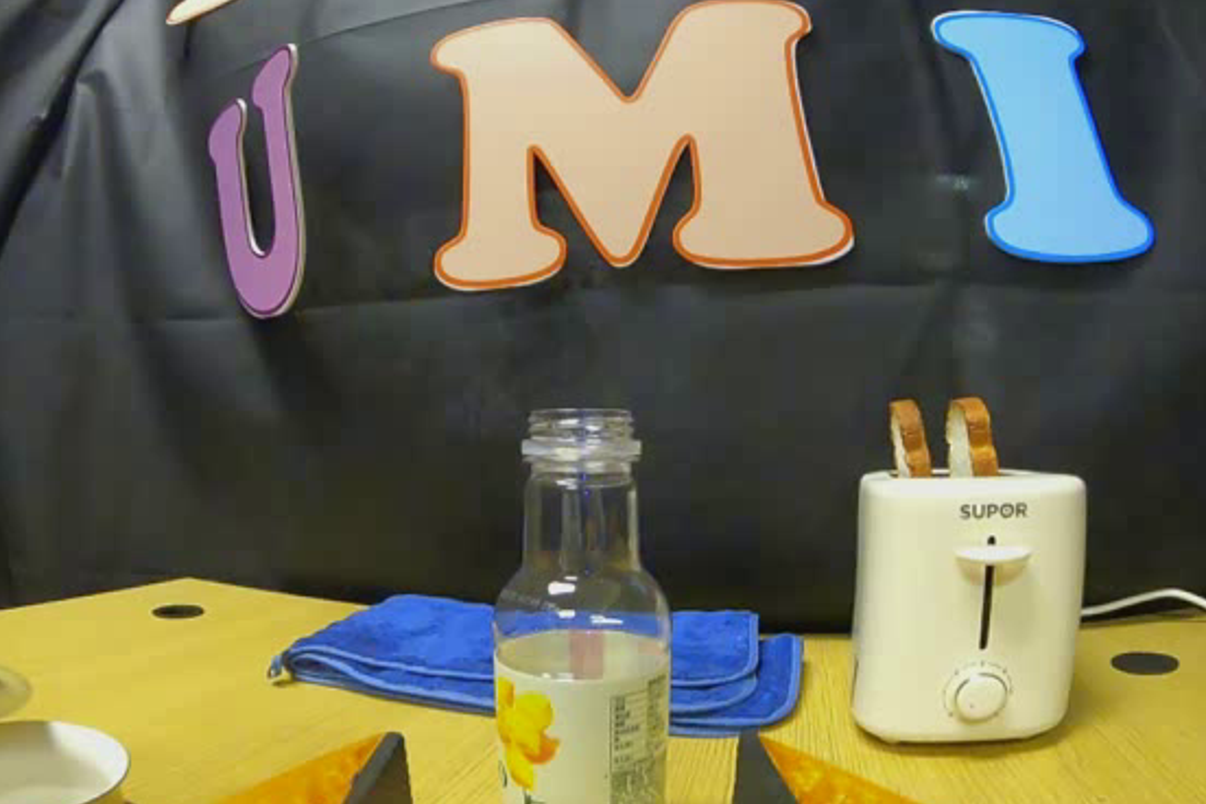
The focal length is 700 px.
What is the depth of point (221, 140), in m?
0.730
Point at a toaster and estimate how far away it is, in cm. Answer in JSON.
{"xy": [968, 540], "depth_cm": 30.7}
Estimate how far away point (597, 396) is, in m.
0.599
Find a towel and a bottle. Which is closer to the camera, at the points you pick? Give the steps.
Towel: pixel (405, 649), depth ≈ 49.0 cm
Bottle: pixel (580, 628), depth ≈ 21.3 cm
Depths: 21.3 < 49.0
Closer: bottle
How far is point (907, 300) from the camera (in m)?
0.514
